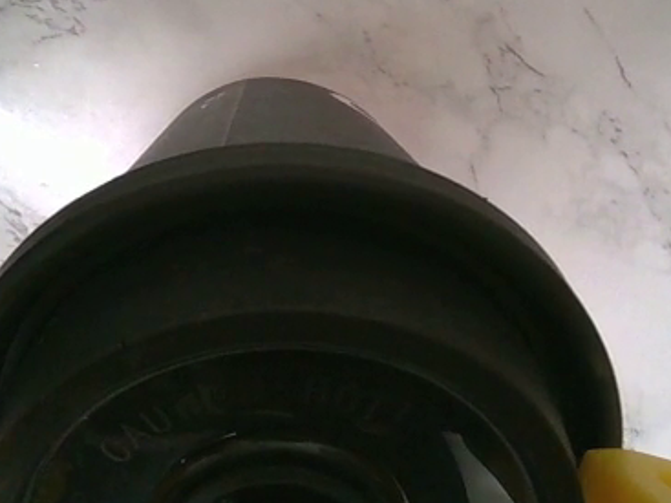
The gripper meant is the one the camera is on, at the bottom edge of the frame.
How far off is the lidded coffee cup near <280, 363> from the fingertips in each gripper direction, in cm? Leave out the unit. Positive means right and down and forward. (0.0, -2.7, -1.0)
